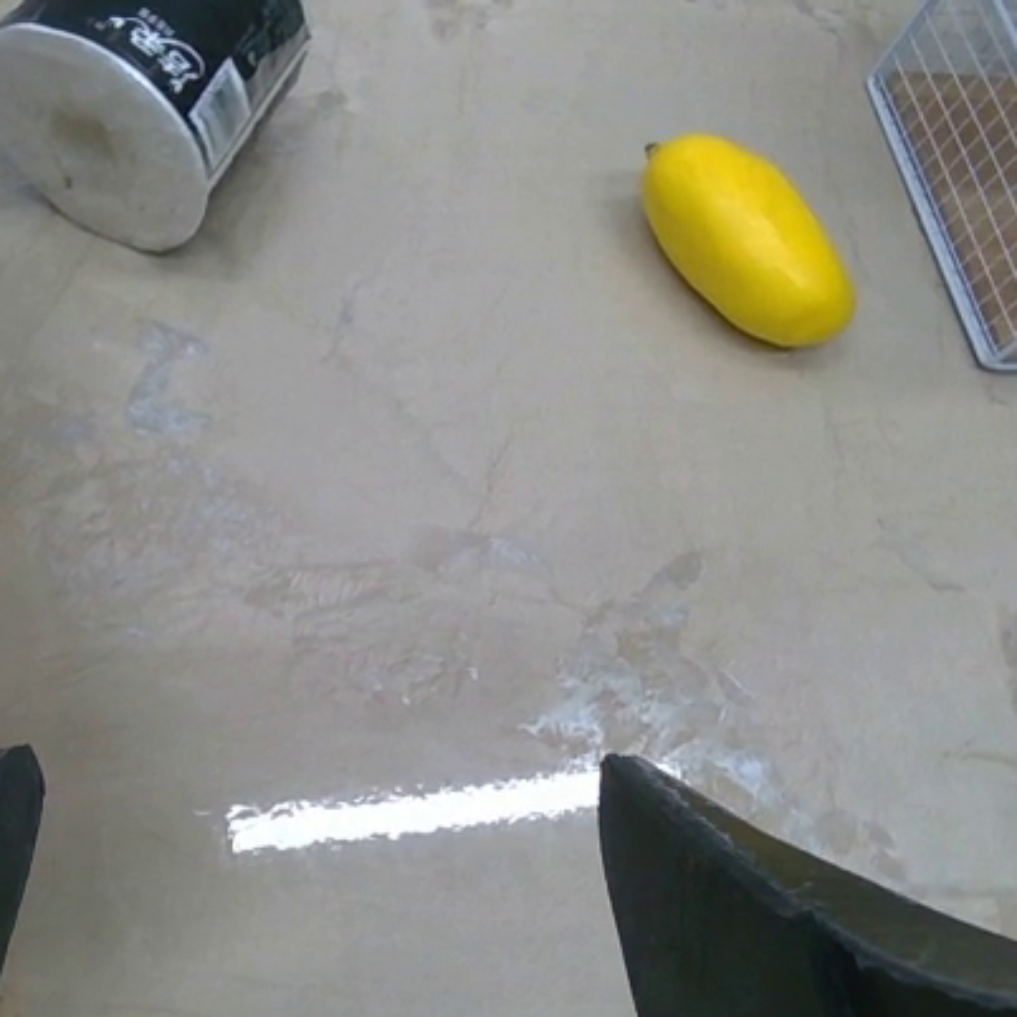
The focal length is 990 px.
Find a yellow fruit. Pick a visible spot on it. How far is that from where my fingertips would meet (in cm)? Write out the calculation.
Where the fingertips would meet: pixel (315, 778), depth ≈ 14.8 cm
Yellow fruit: pixel (747, 236), depth ≈ 44.0 cm
Ahead = object depth - fingertip depth = 44.0 - 14.8 = 29.2 cm
Right of the fingertips ≈ 17.8 cm
Down from the fingertips ≈ -19.4 cm
Straight-line distance = sqrt(ahead^2 + right^2 + down^2) = sqrt(29.2^2 + 17.8^2 + (-19.4)^2) = 39.3 cm
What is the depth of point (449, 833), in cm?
37.4
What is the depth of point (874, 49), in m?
0.58
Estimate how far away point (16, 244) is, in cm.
43.2
